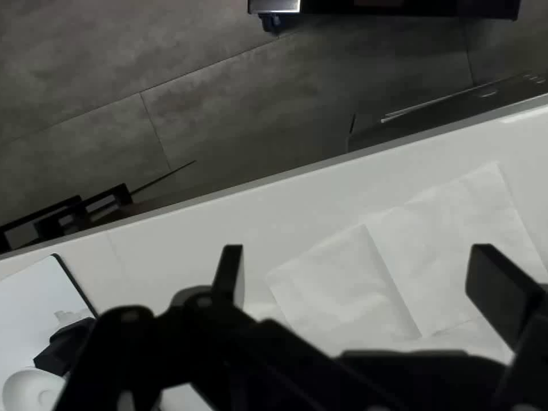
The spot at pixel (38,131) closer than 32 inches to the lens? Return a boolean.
false
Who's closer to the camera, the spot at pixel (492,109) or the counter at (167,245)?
spot at pixel (492,109)
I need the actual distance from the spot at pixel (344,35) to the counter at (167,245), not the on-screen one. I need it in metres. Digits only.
0.942
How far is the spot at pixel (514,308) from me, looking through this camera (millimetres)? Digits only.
128
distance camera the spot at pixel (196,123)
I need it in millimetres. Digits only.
1315
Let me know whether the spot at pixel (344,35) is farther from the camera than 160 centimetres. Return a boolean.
false
